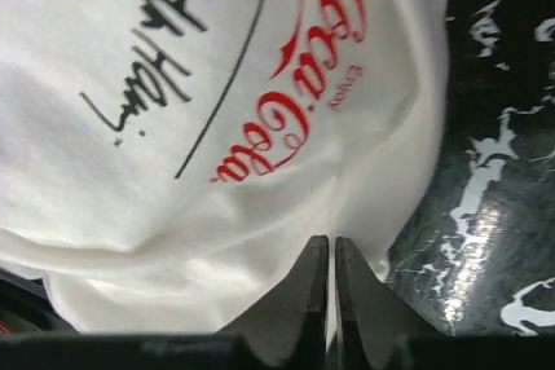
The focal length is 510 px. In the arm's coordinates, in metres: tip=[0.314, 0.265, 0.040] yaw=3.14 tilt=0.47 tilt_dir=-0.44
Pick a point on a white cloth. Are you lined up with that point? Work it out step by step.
White cloth: pixel (183, 62)
Where the gripper would land: (352, 213)
Offset right in the picture ≈ -0.021 m
Offset up in the picture ≈ 0.065 m
Picture right, in the arm's axes = (cos(yaw), sin(yaw)) = (cos(3.14), sin(3.14)) = (-1.000, 0.002)
Picture up, in the arm's axes = (-sin(yaw), cos(yaw)) = (-0.002, -1.000)
Move = offset right × picture right + offset up × picture up = -0.021 × (-1.000, 0.002) + 0.065 × (-0.002, -1.000) = (0.021, -0.065) m
New position = tip + move = (0.314, 0.265) + (0.021, -0.065) = (0.335, 0.200) m
Distance to move = √(0.021² + (-0.065)²) = 0.068 m
Lined up (within 0.02 m)? 0.068 ≥ 0.02, so no
